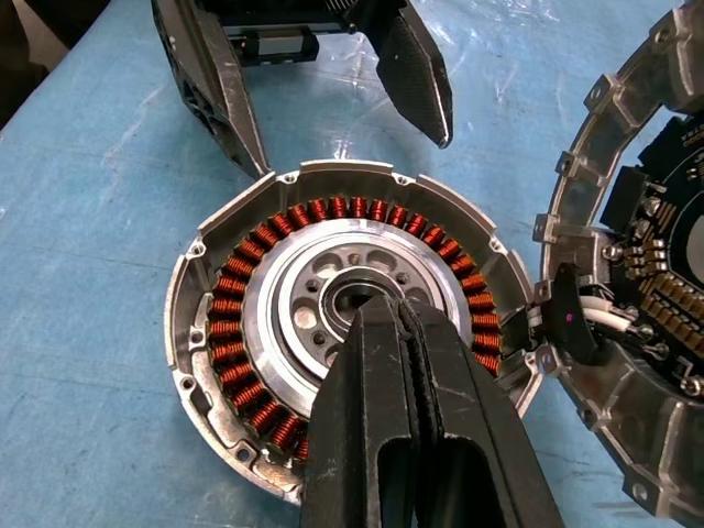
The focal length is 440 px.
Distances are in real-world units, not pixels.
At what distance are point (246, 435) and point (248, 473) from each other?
1.4cm

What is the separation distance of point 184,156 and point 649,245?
14.3cm

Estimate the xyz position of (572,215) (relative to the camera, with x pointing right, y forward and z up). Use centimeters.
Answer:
(5.7, 10.9, 1.3)

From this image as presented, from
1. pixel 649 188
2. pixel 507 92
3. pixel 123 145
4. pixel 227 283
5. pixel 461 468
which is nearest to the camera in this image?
pixel 461 468

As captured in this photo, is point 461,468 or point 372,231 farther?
point 372,231

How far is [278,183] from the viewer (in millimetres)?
127

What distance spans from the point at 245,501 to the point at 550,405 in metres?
0.10

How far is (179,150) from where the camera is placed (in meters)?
0.16

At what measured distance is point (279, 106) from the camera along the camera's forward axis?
7.19 inches

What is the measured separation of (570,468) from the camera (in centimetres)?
12.7

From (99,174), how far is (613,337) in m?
0.16

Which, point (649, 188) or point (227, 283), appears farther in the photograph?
point (227, 283)

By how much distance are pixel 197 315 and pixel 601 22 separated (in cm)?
27.2

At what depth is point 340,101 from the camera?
18.8 centimetres

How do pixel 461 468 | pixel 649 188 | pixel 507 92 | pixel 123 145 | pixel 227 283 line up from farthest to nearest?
pixel 507 92
pixel 123 145
pixel 227 283
pixel 649 188
pixel 461 468

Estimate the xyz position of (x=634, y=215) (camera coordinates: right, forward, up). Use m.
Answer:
(0.063, 0.095, 0.011)

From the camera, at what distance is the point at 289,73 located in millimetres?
194

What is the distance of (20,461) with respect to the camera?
0.10 meters

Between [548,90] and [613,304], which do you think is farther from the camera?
[548,90]

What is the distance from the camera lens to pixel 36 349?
117 mm

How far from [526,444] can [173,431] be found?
8.9cm

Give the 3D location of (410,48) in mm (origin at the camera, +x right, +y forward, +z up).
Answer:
(22, 152, 76)

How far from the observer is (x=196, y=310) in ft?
0.37
